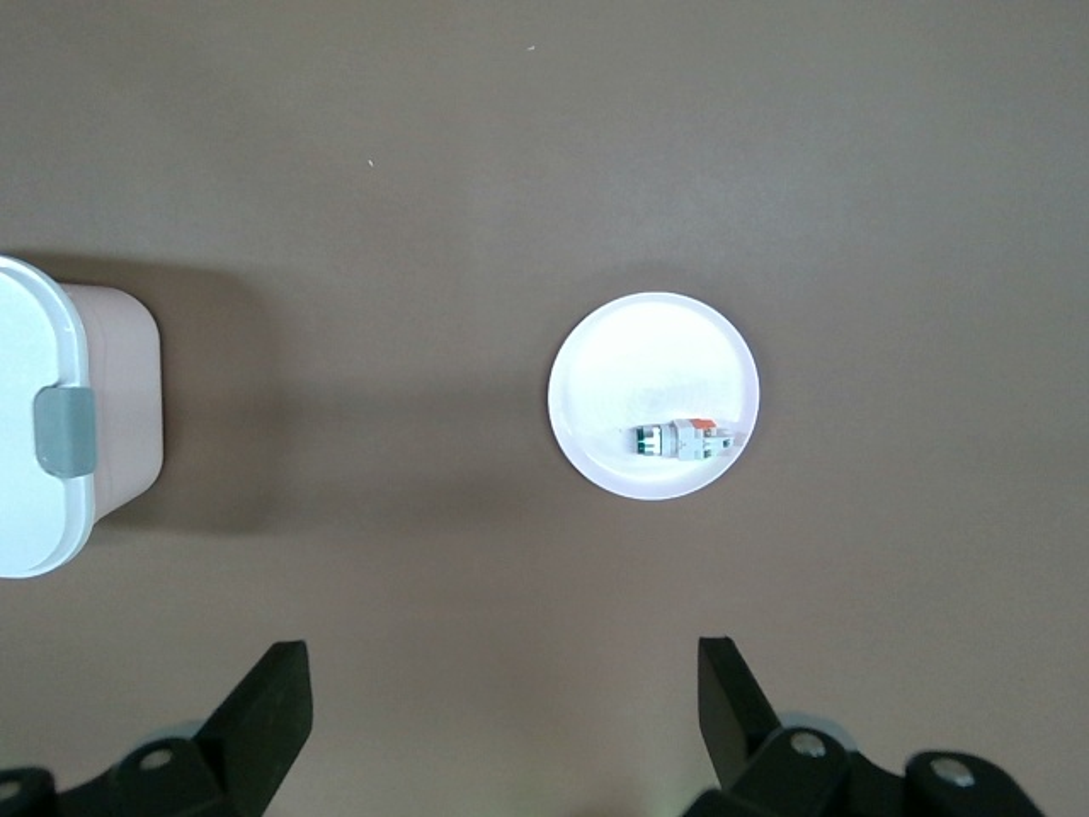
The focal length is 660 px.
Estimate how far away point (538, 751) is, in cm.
66.2
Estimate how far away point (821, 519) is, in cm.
60.5
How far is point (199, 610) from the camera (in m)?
0.651
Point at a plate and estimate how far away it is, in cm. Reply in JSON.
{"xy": [652, 358], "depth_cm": 58.1}
